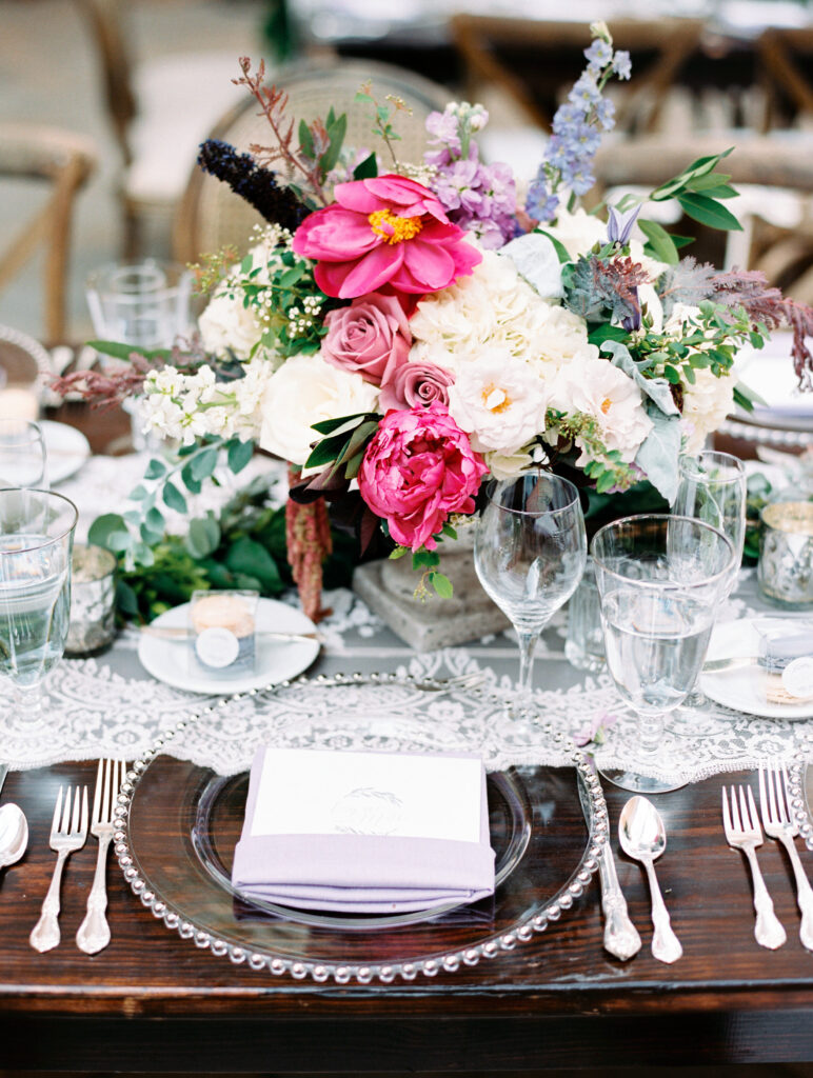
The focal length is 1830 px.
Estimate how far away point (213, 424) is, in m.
1.419
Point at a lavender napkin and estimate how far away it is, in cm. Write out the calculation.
Position in the image: (361, 858)
Endpoints: (236, 852), (493, 864)
Apparent span = √((493 - 236)² + (864 - 852)²) = 257 px
Real span ≈ 17.3 cm
Depth = focal length · real span / apparent span = 1830 · 17.3 / 257 = 123.2 cm
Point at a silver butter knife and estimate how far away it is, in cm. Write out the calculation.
Position in the image: (612, 893)
Endpoints: (588, 757), (627, 959)
Apparent span = √((627 - 588)² + (959 - 757)²) = 206 px
Real span ≈ 13.7 cm
Depth = focal length · real span / apparent span = 1830 · 13.7 / 206 = 121.7 cm
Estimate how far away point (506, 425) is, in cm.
131.7
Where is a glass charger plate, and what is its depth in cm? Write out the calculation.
Position in the image: (353, 946)
Endpoints: (120, 860), (594, 864)
Apparent span = √((594 - 120)² + (864 - 860)²) = 474 px
Real span ≈ 32.2 cm
Depth = focal length · real span / apparent span = 1830 · 32.2 / 474 = 124.3 cm
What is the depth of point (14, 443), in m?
1.661
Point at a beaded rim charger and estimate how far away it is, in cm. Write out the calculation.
Position in the image: (356, 967)
Endpoints: (119, 855), (593, 872)
Apparent span = √((593 - 119)² + (872 - 855)²) = 474 px
Real span ≈ 31.3 cm
Depth = focal length · real span / apparent span = 1830 · 31.3 / 474 = 120.8 cm
